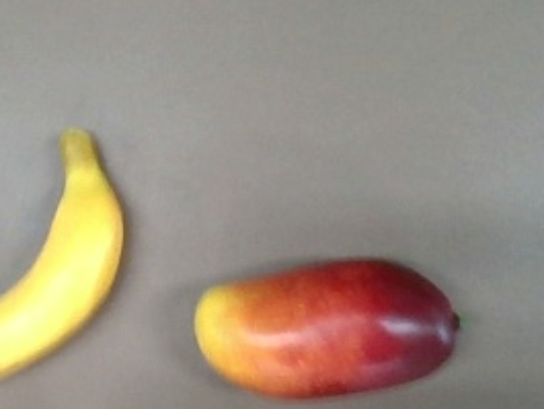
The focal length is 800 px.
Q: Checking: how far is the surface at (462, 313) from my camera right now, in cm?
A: Close to 42.2 centimetres.
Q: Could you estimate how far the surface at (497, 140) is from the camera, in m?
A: The surface at (497, 140) sits about 0.424 metres away.
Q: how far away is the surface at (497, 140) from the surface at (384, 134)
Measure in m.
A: 0.056 metres or so.
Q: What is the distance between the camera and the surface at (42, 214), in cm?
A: Around 41.1 centimetres.
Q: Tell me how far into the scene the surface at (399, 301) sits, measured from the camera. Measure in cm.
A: Roughly 36.8 centimetres from the viewpoint.
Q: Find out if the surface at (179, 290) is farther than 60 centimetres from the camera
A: No.
